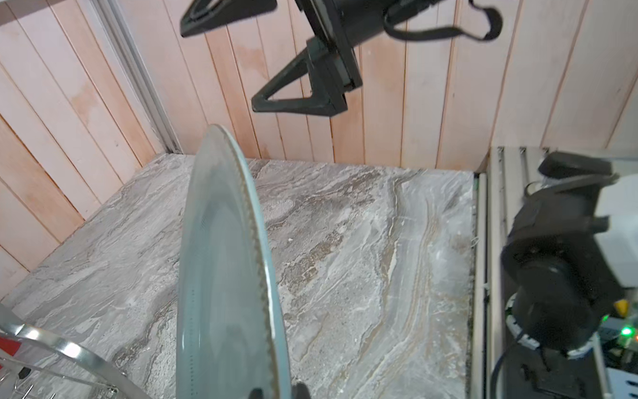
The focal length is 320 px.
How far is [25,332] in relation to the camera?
242 millimetres

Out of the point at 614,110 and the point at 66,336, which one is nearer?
the point at 66,336

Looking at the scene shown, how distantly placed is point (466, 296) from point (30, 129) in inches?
29.88

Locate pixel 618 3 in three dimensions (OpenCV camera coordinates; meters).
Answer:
(0.361, -0.222, 0.463)

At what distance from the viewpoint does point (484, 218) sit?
485mm

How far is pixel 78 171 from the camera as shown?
2.055 feet

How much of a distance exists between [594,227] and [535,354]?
146mm

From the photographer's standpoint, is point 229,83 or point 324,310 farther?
point 229,83

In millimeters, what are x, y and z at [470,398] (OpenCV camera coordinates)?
(143, 178, 317)

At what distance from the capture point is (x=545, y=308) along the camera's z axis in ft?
0.977

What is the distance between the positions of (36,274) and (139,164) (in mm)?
329

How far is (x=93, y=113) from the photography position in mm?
651

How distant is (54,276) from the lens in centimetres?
50.9

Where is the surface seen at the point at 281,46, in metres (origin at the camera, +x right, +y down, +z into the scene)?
(-0.075, -0.265, 0.615)

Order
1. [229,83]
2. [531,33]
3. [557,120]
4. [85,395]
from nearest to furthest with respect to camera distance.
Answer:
[85,395] → [531,33] → [557,120] → [229,83]

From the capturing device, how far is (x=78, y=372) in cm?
37.2

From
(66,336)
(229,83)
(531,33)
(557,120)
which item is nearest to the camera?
(66,336)

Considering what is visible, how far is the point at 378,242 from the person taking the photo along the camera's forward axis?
469 mm

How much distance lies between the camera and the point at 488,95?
564 mm

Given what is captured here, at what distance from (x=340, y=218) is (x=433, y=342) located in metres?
0.217

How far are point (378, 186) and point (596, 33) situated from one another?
326mm

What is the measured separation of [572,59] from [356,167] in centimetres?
32.6

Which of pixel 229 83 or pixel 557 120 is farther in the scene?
pixel 229 83
